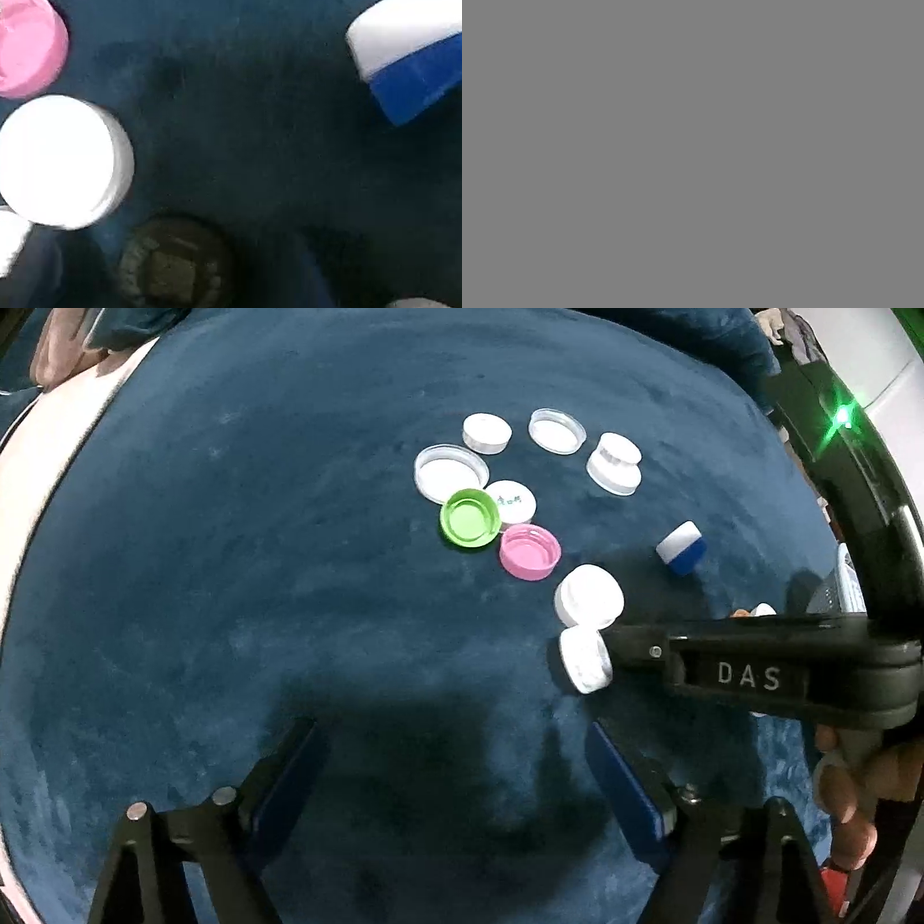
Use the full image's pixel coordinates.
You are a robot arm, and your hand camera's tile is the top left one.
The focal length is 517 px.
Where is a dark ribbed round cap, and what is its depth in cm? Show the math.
Location: (174, 283)
Edges: (116, 272), (235, 272)
Span in the image = 235 − 116 = 119 px
Actual span ≈ 2.8 cm
Distance from the camera = focal length × actual span / span in the image = 517 × 2.8 / 119 = 12.2 cm
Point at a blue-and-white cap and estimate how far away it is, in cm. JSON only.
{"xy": [422, 46], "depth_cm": 9.4}
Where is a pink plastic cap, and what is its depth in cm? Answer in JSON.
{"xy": [13, 42], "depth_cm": 13.3}
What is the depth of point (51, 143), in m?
0.116
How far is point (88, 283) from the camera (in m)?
0.125
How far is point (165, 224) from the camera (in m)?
0.118
